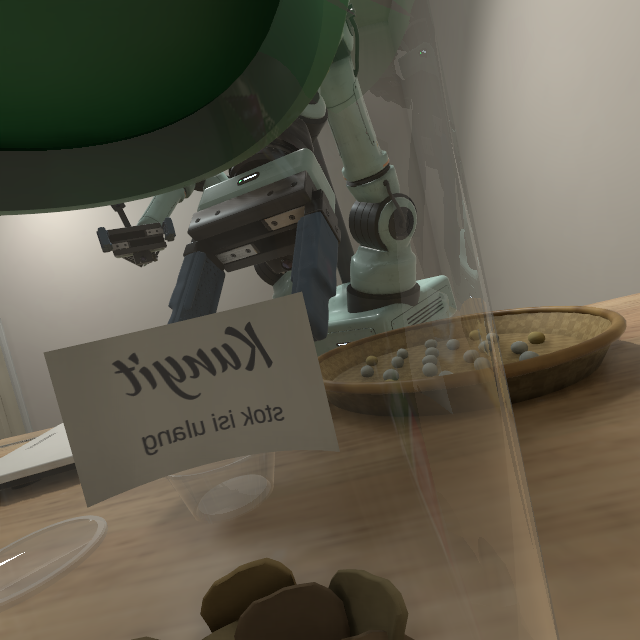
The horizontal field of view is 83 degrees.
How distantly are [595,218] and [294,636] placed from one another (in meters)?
1.339

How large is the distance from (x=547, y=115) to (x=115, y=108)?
58.09 inches

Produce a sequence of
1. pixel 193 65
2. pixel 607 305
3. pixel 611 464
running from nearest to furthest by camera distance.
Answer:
pixel 193 65 → pixel 611 464 → pixel 607 305

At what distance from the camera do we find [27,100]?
2.67 inches

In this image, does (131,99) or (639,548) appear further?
(639,548)

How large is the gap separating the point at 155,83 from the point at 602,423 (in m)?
0.214

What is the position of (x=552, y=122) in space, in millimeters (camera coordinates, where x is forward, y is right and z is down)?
(1152, 743, -631)

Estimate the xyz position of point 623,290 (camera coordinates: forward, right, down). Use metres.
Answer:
(1.029, 0.866, -0.084)

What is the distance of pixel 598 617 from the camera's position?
0.277 feet

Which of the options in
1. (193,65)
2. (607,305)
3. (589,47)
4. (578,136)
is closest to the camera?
(193,65)

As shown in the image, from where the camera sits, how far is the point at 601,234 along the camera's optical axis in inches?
41.77

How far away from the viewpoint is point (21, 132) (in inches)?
3.01

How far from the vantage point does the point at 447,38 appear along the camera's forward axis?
1692 mm

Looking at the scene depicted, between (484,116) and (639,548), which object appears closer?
(639,548)

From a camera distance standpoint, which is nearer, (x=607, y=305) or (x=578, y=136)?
(x=607, y=305)

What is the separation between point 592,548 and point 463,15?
2018 millimetres

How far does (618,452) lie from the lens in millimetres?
145

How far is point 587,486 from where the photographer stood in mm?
129

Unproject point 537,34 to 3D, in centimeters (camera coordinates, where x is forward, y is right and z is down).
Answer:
(112.9, 68.1, -89.4)

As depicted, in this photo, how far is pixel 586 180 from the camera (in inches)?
42.13

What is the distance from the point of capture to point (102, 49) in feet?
0.197

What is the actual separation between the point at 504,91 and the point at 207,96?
1.678 meters

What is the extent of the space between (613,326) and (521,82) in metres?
1.418
